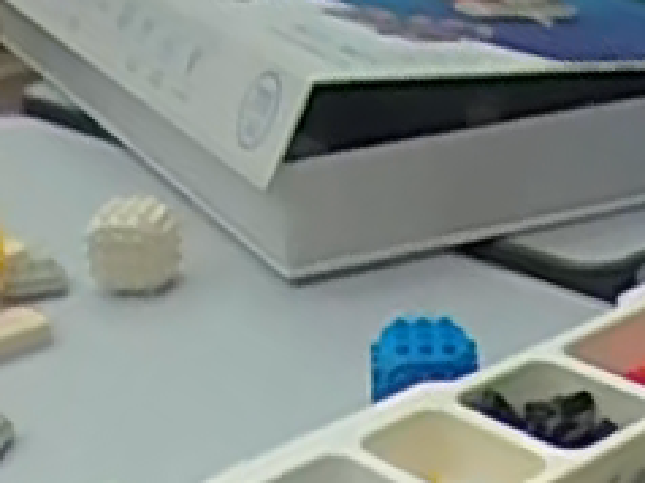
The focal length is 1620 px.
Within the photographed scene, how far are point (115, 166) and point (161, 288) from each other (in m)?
0.196

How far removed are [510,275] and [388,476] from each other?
8.51 inches

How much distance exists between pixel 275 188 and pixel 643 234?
0.173 meters

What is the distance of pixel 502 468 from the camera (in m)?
0.493

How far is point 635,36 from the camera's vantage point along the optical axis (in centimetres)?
79.4

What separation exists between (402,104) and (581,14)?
0.194 metres

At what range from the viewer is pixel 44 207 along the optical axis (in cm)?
86.1

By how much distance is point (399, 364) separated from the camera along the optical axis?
1.768 feet

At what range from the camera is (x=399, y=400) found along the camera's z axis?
521 mm

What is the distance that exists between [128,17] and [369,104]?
23.7 cm

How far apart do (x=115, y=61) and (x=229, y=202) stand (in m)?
0.169

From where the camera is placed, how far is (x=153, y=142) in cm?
83.6

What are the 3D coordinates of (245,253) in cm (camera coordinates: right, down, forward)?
(-3.4, 0.5, 71.5)

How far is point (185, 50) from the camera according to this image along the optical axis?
2.571 ft

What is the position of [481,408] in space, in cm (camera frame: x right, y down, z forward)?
(5.1, 5.4, 52.1)

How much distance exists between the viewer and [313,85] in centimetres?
66.5

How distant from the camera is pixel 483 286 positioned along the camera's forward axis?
26.96 inches

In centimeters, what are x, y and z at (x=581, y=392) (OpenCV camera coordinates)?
(8.6, 5.0, 53.1)
